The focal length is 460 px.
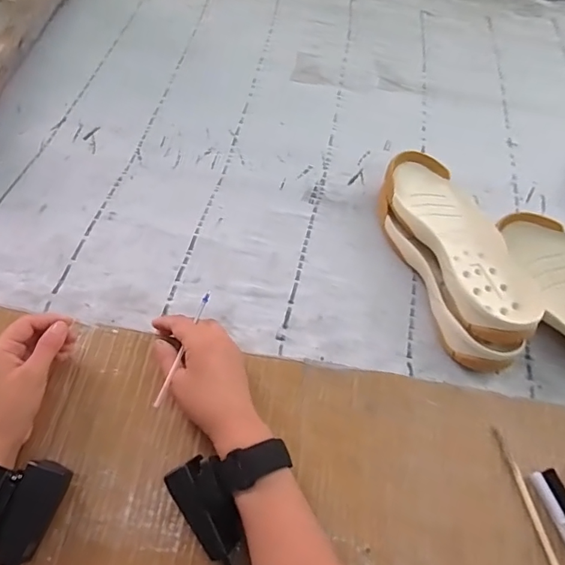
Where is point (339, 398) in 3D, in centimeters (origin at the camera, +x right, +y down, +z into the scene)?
(4.8, 10.6, 45.1)

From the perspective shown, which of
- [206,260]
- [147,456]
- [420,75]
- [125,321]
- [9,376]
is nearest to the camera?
[9,376]

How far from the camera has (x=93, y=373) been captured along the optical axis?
1.393ft

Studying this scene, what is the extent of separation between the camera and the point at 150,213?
22.19 inches

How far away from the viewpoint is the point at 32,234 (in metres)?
0.519

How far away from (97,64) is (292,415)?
0.615 m

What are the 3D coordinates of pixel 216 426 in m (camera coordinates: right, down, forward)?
(-0.057, 0.116, 0.381)

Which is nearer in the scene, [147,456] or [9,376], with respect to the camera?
[9,376]

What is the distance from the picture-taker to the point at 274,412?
0.437 meters

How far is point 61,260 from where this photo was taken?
20.04 inches

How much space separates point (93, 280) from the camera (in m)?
0.506

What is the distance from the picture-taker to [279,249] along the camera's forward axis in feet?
1.830

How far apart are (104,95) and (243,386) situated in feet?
1.676

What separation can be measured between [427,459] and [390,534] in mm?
70

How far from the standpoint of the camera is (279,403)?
44.2 cm

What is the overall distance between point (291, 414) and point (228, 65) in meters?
0.561

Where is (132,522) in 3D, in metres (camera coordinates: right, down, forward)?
(-0.124, 0.192, 0.374)

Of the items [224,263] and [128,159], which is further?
[128,159]

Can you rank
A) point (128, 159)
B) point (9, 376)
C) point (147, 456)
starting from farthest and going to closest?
point (128, 159) > point (147, 456) > point (9, 376)

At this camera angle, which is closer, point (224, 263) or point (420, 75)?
point (224, 263)

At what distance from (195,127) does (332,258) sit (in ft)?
0.918

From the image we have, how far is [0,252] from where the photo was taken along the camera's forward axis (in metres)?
0.504

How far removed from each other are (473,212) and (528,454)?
26.8 centimetres
